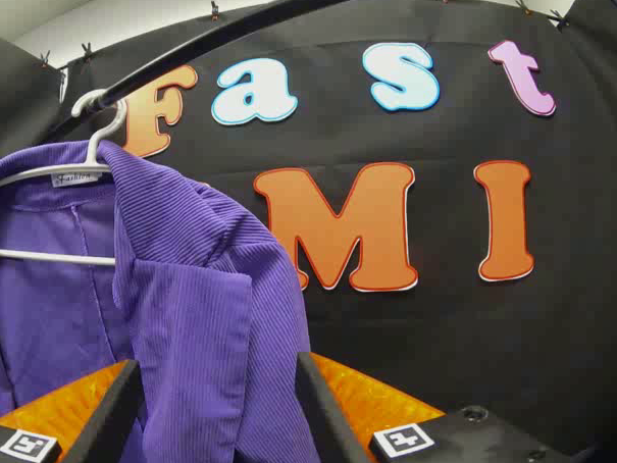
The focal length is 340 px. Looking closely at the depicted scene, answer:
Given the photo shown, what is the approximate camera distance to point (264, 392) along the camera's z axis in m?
0.239

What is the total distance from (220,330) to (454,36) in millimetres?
1193

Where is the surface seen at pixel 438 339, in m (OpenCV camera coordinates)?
(0.327, 0.284, 0.705)

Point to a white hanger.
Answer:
[93,167]

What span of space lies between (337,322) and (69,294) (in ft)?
1.950

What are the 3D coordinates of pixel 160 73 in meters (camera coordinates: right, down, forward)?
(-0.117, -0.155, 0.227)

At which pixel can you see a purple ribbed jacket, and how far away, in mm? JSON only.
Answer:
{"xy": [130, 305], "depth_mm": 237}

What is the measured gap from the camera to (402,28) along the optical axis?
86.3 cm

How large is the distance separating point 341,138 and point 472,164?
0.361 metres

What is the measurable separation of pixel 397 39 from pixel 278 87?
1.482ft

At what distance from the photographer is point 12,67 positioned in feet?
1.998

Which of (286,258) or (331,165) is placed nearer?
(286,258)

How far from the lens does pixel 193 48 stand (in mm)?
207

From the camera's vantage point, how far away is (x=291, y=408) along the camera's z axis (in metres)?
0.238

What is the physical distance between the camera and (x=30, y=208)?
0.753 ft

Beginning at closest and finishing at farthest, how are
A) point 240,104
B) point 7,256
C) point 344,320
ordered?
point 7,256, point 344,320, point 240,104

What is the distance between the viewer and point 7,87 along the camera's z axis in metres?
0.612

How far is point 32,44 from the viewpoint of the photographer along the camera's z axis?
1.462 metres

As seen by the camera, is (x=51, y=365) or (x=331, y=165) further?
(x=331, y=165)
